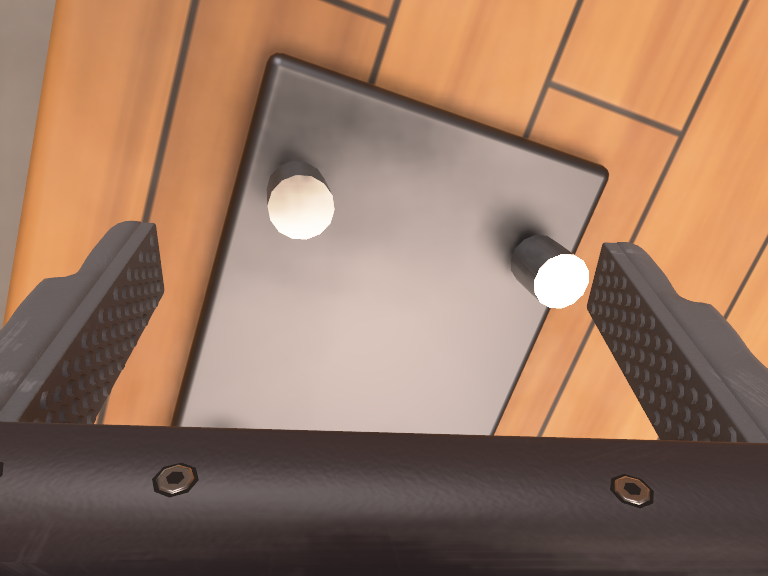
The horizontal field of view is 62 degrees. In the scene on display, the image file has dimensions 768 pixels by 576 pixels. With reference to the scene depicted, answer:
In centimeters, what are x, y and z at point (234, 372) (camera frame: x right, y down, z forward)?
(-5.5, 3.1, 23.6)

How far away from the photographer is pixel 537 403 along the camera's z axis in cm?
27.8

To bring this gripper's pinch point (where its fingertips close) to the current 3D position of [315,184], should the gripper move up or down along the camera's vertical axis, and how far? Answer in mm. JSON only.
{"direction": "up", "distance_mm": 25}

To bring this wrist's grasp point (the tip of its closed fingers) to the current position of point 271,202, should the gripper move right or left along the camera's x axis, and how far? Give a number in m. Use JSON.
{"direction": "left", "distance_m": 0.033}

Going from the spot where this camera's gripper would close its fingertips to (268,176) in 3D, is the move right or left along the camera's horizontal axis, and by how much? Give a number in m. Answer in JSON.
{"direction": "left", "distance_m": 0.037}

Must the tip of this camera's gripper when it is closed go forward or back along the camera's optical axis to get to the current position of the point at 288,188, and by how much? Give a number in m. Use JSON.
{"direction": "forward", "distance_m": 0.026}

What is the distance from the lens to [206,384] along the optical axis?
0.773 feet

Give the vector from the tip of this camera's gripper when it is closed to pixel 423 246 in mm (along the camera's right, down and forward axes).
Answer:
(15, -10, 68)

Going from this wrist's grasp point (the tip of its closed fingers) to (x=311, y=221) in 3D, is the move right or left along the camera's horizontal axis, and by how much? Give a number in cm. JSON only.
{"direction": "left", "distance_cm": 2.1}

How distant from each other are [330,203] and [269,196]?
1.8 centimetres

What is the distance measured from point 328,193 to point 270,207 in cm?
1.8

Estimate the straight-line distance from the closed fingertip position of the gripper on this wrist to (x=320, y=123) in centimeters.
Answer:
6.9

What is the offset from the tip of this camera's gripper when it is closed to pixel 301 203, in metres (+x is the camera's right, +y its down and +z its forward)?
(-0.024, -0.020, 0.028)

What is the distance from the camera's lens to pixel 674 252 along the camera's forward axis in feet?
0.86

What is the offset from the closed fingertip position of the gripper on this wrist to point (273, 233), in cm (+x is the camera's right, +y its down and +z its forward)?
(-3.7, -1.3, 5.6)

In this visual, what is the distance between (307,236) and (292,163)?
26 mm

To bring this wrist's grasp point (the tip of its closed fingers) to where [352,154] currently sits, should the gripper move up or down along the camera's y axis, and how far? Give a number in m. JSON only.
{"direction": "up", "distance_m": 0.039}

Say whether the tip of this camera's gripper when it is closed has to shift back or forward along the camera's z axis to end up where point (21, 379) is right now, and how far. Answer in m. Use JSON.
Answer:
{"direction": "back", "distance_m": 0.062}

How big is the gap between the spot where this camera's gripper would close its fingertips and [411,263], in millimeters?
70

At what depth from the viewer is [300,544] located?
63mm
